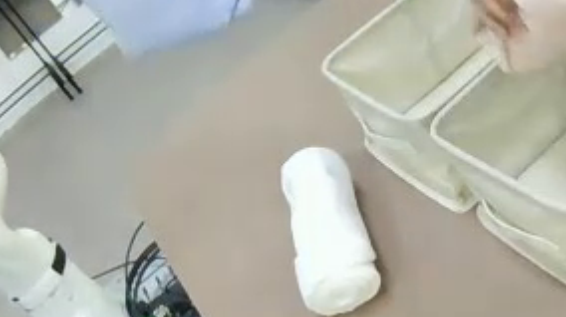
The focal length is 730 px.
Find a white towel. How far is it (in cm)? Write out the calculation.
Location: (339, 278)
Edge pixels: (293, 238), (363, 221)
Apparent size = sqrt((363 - 293)**2 + (238 - 221)**2) = 72 px
Real size ~ 7.7 cm
Distance from the camera = focal length * real size / apparent size = 730 * 7.7 / 72 = 78.1 cm
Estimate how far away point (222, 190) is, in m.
1.042
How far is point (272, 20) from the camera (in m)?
3.478
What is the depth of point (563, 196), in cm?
73.1
